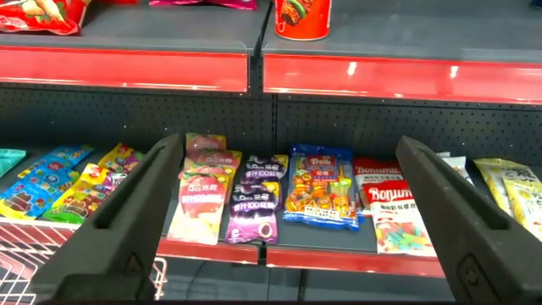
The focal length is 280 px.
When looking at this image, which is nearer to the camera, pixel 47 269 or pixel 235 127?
pixel 47 269

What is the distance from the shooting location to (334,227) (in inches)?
23.11

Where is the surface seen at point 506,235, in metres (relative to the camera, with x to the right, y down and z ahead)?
(0.066, 0.022, 0.077)

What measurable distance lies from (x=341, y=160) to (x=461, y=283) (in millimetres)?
635

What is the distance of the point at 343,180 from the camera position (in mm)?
658

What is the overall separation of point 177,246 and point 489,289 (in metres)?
0.588

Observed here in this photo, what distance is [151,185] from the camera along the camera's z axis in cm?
9.4

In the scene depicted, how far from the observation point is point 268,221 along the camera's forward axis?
0.596 metres

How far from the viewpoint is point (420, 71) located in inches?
10.73

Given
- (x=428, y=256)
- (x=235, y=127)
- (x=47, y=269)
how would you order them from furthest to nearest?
(x=235, y=127), (x=428, y=256), (x=47, y=269)

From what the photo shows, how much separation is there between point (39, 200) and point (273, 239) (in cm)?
58.2

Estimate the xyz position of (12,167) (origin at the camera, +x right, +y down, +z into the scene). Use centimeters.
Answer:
(-70.0, 2.2, 72.5)

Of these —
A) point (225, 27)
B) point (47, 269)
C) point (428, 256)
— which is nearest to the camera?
point (47, 269)

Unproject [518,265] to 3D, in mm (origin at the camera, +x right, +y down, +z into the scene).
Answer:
(62, 27, 69)

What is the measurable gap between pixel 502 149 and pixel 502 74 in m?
0.609

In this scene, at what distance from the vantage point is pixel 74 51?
299mm

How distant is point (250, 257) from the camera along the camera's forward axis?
575 mm

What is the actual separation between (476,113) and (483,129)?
2.35 inches

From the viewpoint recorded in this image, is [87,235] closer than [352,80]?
Yes

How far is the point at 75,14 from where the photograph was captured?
0.330 m

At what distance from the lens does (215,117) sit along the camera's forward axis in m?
0.719

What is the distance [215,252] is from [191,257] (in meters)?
0.054
